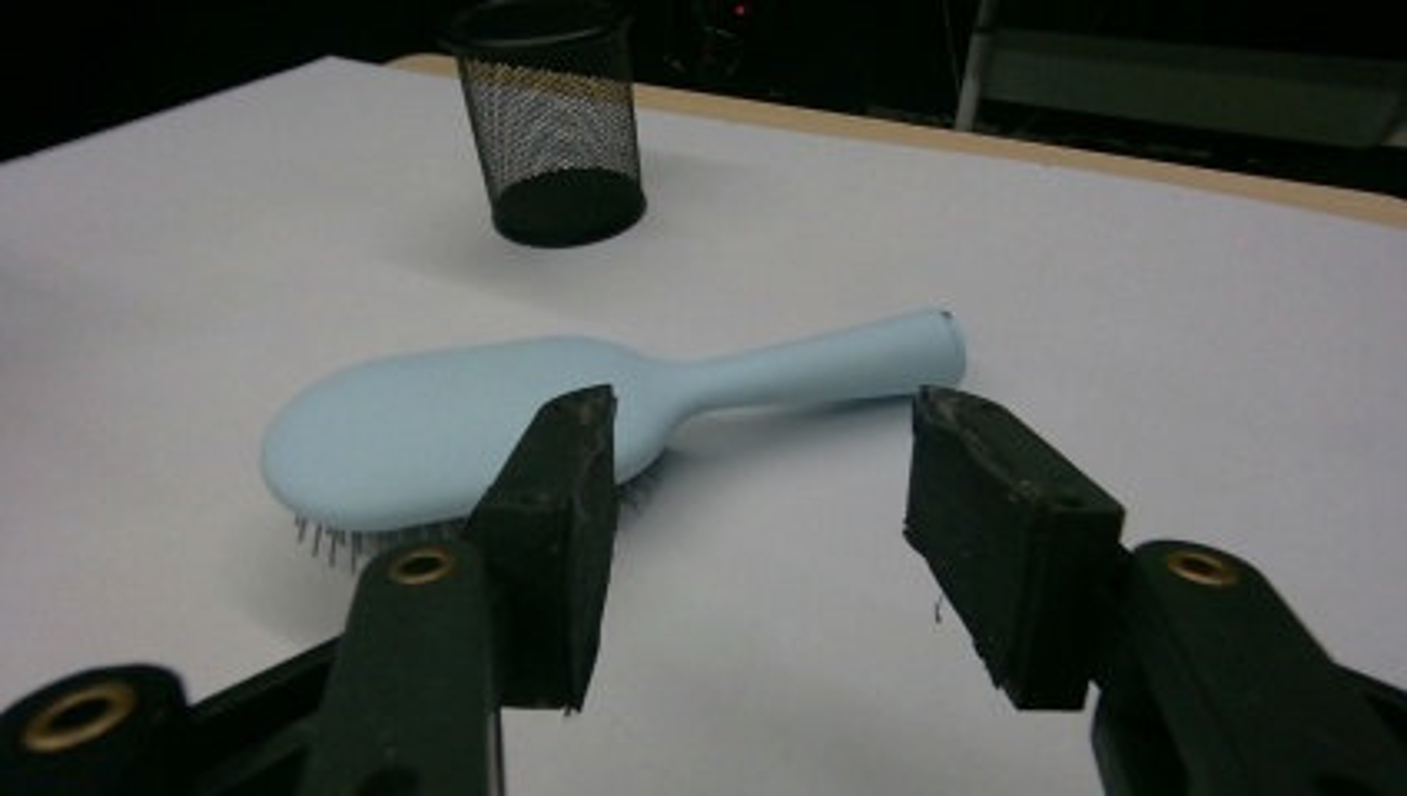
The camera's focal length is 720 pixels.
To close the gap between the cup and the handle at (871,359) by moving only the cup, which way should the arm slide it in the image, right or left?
Right.
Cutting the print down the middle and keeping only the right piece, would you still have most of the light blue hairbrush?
No.
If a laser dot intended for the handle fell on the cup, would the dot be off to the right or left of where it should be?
Left.
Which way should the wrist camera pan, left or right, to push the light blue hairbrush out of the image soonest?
Right.
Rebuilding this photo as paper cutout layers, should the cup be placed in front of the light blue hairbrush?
No.
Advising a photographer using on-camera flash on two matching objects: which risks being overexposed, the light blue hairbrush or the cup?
The light blue hairbrush.
